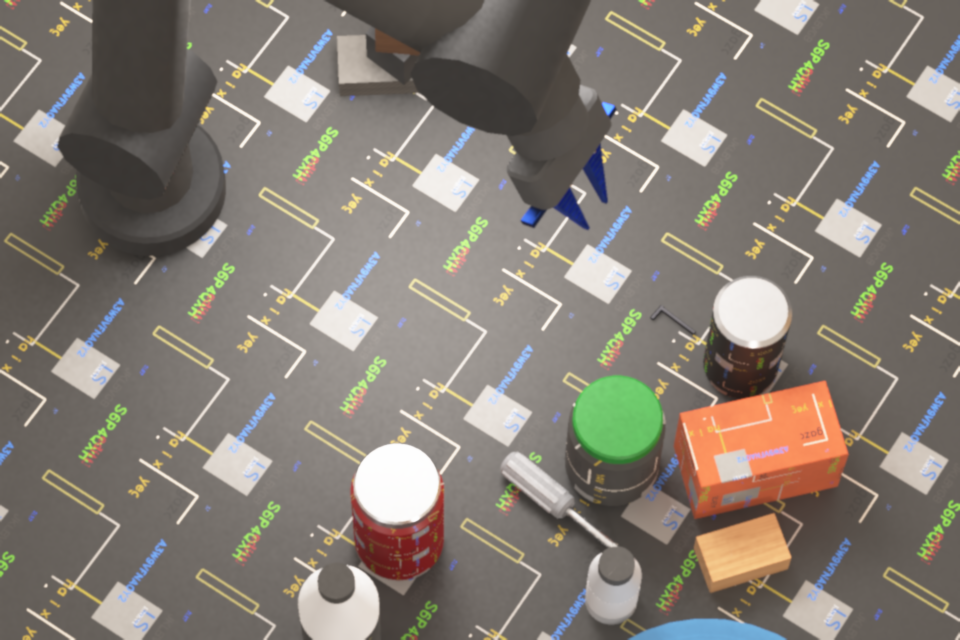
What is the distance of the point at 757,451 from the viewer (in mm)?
2583

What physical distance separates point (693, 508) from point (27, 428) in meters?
0.579

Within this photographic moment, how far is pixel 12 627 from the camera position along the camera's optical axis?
102.22 inches

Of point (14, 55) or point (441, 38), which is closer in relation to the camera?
point (441, 38)

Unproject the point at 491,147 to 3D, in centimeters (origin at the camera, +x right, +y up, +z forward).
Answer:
(1.0, 15.6, 278.1)

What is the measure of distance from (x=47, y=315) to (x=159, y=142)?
0.228m

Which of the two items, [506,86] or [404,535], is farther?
[404,535]

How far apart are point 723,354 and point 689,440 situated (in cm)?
8.3

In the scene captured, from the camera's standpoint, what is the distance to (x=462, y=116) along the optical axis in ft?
7.521

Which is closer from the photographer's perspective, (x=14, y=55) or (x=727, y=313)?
(x=727, y=313)

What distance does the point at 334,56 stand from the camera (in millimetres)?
2816

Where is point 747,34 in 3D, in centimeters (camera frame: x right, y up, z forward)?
(24.6, 26.2, 283.0)

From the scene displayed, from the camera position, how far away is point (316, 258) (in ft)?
8.974

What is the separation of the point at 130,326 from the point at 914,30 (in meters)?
0.767

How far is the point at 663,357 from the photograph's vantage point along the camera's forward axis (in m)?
2.701

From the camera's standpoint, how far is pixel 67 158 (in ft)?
8.603

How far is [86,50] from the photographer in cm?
281.6
